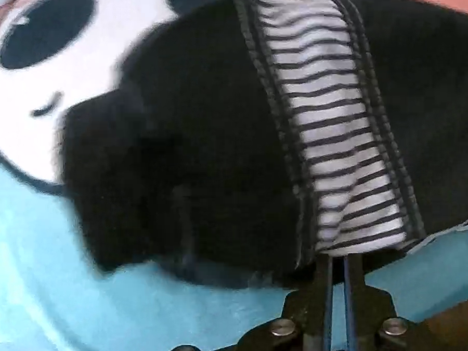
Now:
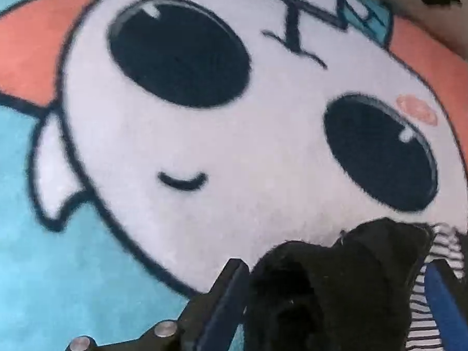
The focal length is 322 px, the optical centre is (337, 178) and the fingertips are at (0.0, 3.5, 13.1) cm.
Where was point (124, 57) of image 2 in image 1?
[8, 61]
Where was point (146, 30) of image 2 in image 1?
[20, 35]
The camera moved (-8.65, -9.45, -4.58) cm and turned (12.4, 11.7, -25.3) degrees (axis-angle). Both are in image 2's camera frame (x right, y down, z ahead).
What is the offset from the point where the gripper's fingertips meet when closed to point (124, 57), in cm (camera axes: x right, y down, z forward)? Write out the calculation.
In image 1: (8, 61)
Lens distortion: too large to triangulate
Depth ≈ 15.5 cm
Right of the camera ≈ -13.1 cm
Down from the camera ≈ -7.4 cm
Offset = (right, down, depth) - fingertips = (-13.1, -7.4, 15.5) - (0.0, 3.5, 13.1) = (-13.1, -10.9, 2.4) cm
Between the fingers? no
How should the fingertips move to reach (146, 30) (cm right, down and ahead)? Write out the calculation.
In image 1: (20, 35)
Lens distortion: too large to triangulate
Depth ≈ 16.9 cm
Right of the camera ≈ -12.7 cm
Down from the camera ≈ -9.8 cm
Offset = (right, down, depth) - fingertips = (-12.7, -9.8, 16.9) - (0.0, 3.5, 13.1) = (-12.7, -13.3, 3.8) cm
Between the fingers? no
